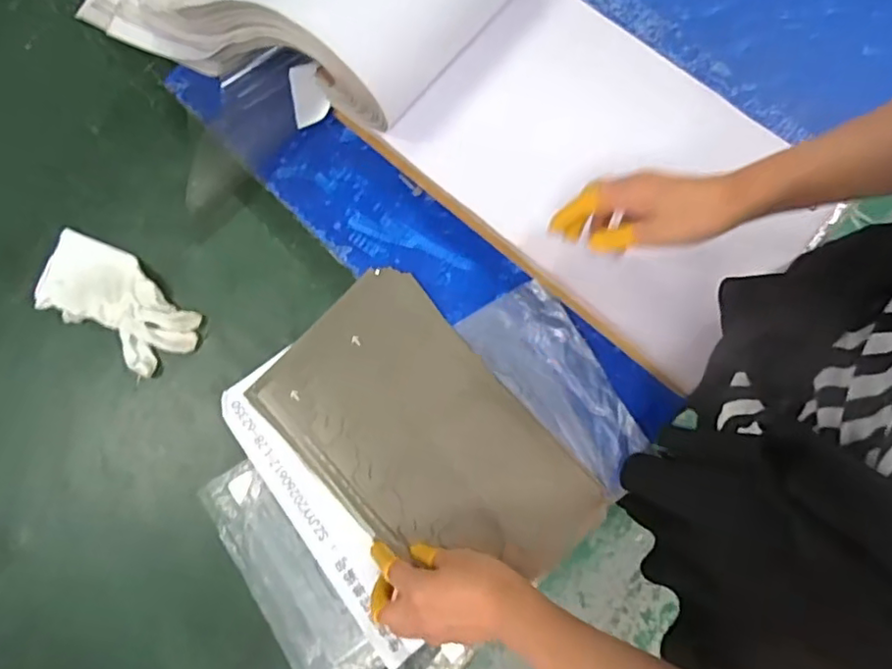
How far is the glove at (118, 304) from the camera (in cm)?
61.4
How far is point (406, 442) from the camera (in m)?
0.574
